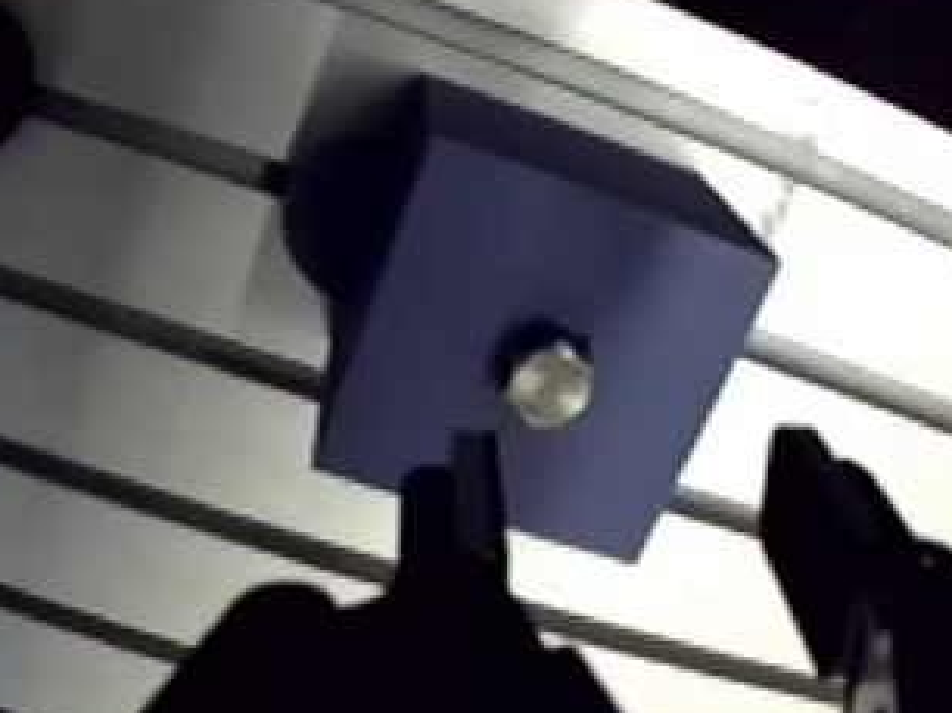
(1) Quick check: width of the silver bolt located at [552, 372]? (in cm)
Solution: Approximately 1.6 cm
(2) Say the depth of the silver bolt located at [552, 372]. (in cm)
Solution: Approximately 23.1 cm
